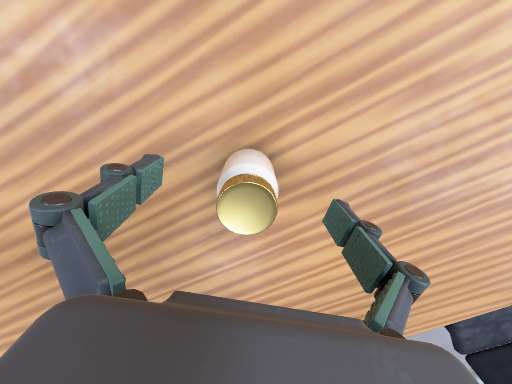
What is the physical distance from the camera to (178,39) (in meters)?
0.193

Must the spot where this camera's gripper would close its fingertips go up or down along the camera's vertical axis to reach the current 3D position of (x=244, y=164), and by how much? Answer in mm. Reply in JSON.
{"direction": "up", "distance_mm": 25}

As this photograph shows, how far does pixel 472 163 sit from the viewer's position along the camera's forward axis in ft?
0.825

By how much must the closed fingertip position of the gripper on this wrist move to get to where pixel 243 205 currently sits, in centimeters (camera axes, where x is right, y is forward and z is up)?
(-0.5, -0.2, -1.1)

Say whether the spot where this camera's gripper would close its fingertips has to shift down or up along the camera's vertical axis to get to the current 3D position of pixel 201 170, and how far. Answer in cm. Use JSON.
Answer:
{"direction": "up", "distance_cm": 2.6}

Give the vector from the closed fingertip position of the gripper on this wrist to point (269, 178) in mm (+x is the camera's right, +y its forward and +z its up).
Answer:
(17, 17, 12)

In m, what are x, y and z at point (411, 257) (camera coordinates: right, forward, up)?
(0.236, 0.315, -0.100)

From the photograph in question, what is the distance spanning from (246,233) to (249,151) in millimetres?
91

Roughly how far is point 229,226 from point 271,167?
7.7 centimetres

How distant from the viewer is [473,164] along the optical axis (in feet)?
0.827

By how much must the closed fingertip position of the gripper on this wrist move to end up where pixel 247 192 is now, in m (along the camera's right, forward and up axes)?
(-0.002, -0.007, -0.001)

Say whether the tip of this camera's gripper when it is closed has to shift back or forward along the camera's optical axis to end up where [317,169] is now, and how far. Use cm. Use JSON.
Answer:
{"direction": "forward", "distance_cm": 8.1}

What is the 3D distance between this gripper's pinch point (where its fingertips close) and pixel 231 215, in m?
0.025

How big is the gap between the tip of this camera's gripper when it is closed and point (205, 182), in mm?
104

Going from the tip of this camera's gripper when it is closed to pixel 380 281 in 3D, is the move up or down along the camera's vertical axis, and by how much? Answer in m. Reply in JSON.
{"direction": "down", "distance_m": 0.050}

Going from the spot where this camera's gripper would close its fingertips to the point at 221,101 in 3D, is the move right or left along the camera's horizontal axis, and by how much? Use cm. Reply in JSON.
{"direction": "left", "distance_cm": 3.1}

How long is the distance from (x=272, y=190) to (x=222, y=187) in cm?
4.2

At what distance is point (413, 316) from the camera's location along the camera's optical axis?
37.6 centimetres

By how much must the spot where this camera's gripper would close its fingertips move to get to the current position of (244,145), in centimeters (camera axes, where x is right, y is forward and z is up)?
(-0.8, 6.7, 5.3)

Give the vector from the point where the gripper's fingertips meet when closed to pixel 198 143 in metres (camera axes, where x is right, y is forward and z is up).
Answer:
(-0.060, 0.065, 0.055)
